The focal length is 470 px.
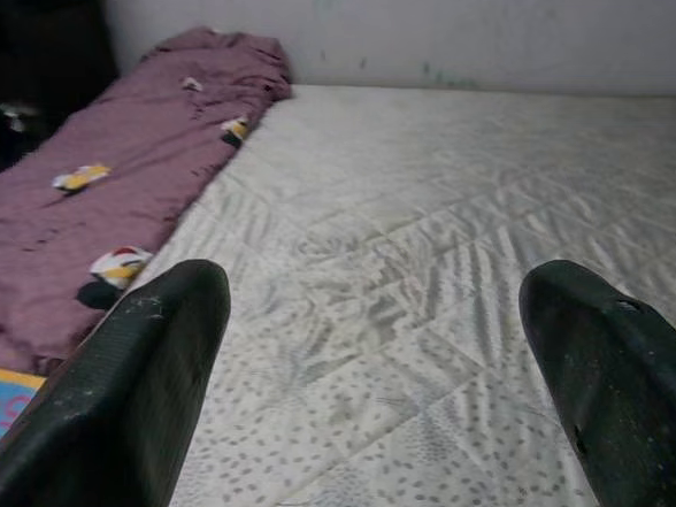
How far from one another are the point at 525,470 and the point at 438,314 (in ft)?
0.69

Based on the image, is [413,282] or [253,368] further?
[413,282]

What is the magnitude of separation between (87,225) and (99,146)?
31.1 cm

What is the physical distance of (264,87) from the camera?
1.20 meters

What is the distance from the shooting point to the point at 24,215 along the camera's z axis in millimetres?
780

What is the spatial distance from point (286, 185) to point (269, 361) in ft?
1.38

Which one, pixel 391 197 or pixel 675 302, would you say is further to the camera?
pixel 391 197

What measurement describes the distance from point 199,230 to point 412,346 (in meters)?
0.40

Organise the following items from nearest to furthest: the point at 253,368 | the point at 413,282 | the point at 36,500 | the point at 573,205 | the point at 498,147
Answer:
the point at 36,500 < the point at 253,368 < the point at 413,282 < the point at 573,205 < the point at 498,147

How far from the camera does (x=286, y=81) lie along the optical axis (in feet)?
4.22

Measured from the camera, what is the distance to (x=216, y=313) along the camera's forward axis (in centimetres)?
9.8

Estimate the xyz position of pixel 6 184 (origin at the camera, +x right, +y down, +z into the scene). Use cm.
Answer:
(-61.6, -12.8, 87.8)

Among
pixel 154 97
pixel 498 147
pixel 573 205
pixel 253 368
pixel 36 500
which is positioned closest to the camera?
pixel 36 500

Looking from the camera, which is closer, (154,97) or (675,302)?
(675,302)

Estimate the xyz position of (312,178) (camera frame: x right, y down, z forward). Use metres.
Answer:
(-0.048, -0.140, 0.885)

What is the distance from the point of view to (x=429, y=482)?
1.338 feet

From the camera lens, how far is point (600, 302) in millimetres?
74

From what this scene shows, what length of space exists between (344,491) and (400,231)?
41.7cm

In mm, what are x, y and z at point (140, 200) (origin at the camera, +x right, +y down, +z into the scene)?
(-332, -89, 794)

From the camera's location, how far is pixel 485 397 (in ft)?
1.57

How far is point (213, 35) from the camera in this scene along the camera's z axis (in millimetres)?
1316

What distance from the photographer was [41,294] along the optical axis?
1.954 ft

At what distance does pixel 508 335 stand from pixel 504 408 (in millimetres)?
108
